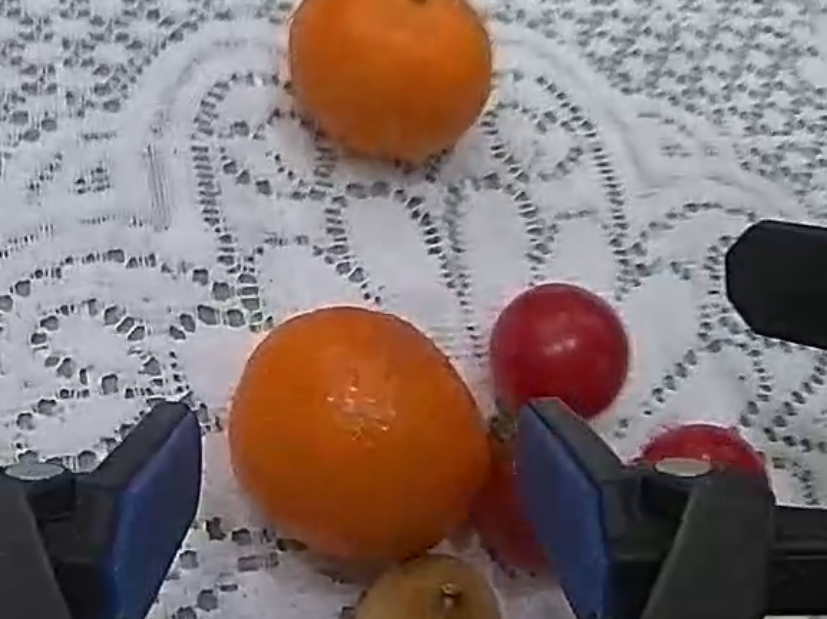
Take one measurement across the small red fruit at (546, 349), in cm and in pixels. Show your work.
Actual size: about 2.9 cm
Edge pixels: (489, 346), (629, 354)
Size in pixels = sqrt((629 - 489)^2 + (354 - 346)^2) = 140 px
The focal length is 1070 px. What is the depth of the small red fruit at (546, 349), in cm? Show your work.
Distance = focal length * actual size / size in pixels = 1070 * 2.9 / 140 = 22.2 cm
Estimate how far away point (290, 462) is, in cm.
16.8
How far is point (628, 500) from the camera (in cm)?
10.6
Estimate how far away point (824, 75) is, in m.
0.326
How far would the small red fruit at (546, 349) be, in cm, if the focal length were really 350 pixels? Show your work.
Distance = focal length * actual size / size in pixels = 350 * 2.9 / 140 = 7.2 cm
